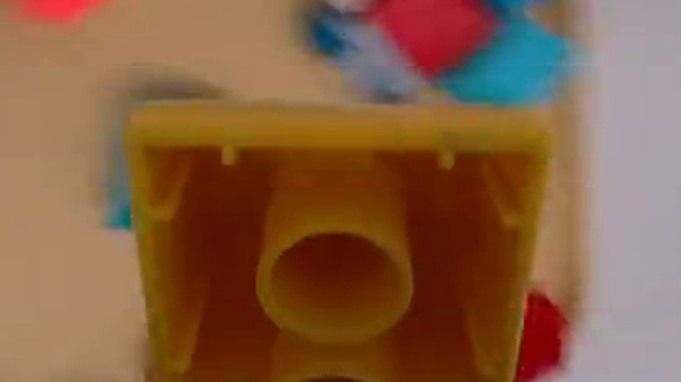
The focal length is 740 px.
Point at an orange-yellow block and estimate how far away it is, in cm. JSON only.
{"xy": [335, 254], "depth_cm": 6.5}
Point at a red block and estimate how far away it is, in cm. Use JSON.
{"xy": [432, 12], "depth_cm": 23.2}
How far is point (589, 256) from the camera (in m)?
0.337
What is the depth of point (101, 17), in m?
0.215
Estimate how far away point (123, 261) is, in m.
0.239
